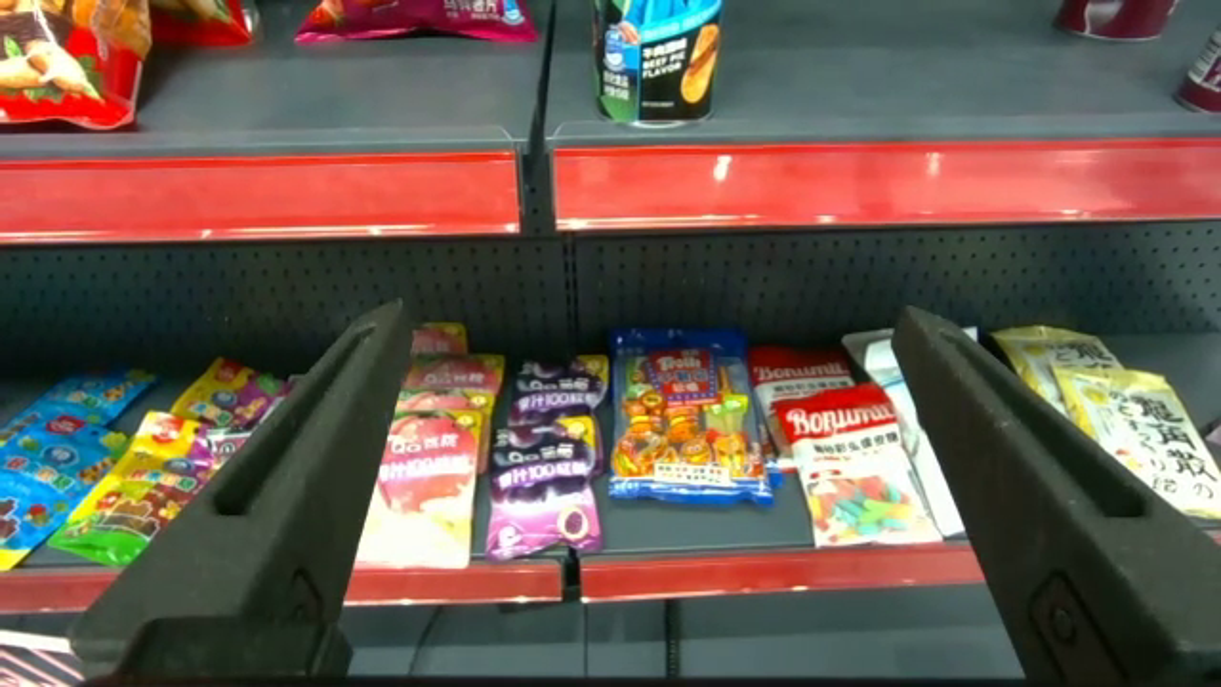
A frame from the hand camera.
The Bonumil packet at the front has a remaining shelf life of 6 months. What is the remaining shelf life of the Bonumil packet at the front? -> The remaining shelf life of the front Bonumil packet is 6 months.
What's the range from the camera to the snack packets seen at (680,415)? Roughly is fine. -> 662 mm
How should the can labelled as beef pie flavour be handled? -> It should be grasped gently around its sides and kept upright, so that it is neither dented nor tipped over.
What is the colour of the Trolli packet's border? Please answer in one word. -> Blue
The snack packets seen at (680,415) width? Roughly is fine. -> 152 mm
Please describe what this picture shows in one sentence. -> The picture shows two dark gripper fingers in front of store shelves with red edges, on which colourful packets of sweets and other snacks are displayed.
